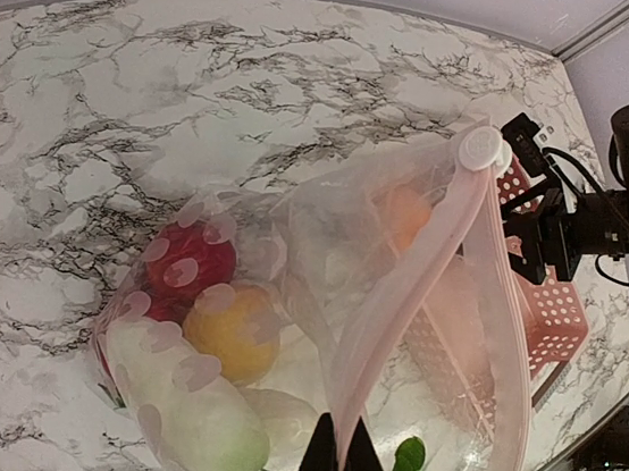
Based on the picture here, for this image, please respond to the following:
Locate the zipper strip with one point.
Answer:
[421, 278]

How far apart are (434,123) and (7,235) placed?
0.50 m

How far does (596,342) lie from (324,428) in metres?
0.64

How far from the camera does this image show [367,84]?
44.5 cm

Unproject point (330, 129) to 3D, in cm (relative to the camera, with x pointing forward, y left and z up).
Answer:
(41.3, -1.8, 11.7)

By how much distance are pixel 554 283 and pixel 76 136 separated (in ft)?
1.83

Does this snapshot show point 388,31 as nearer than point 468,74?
Yes

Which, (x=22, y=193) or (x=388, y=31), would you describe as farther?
(x=388, y=31)

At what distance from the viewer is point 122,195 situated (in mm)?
329

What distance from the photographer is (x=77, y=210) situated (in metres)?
0.31

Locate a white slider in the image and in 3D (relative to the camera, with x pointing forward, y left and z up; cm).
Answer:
(478, 150), at (10.8, -5.0, 2.6)

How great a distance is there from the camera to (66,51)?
33.3 cm

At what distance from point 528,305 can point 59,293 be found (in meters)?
0.54

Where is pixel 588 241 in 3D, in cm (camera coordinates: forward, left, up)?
(26.9, -23.3, -0.6)

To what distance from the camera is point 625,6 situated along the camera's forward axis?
475mm

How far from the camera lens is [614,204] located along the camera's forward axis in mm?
246

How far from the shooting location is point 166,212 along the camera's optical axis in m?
0.34

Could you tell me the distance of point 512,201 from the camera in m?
0.37

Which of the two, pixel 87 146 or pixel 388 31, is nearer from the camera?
pixel 87 146

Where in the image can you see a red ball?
[190,258]

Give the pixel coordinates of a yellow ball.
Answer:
[234,329]
